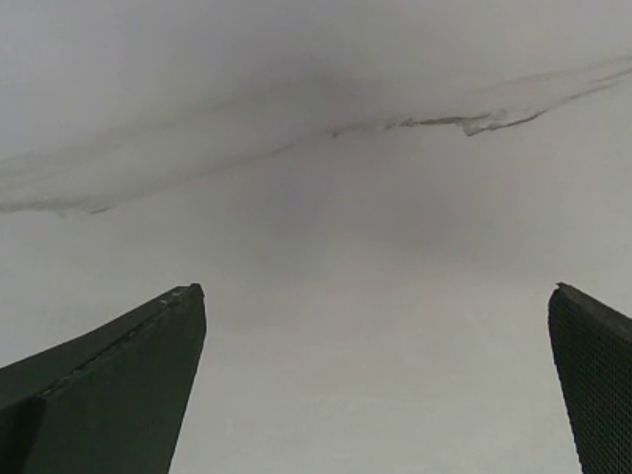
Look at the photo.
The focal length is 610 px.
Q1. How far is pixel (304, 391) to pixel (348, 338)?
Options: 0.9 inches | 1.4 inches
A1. 0.9 inches

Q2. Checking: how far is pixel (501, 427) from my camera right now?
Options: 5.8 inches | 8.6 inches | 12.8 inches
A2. 8.6 inches

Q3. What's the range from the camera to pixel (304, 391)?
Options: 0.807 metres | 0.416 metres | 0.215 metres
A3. 0.215 metres

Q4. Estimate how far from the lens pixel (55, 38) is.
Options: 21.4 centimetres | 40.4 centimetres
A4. 21.4 centimetres

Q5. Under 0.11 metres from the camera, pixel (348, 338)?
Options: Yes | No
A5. No

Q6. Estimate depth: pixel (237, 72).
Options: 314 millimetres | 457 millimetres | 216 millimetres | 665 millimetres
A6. 216 millimetres

